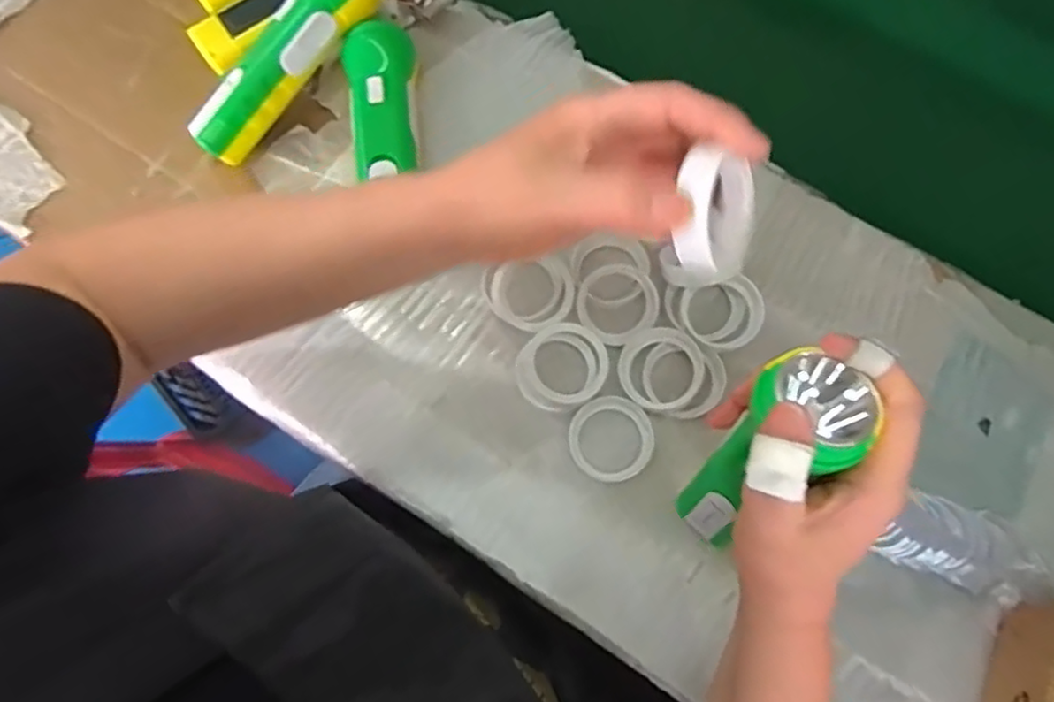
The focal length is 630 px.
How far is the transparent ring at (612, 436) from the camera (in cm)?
40.2
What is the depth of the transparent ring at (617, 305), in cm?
41.4
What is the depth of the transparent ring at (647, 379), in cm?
40.5
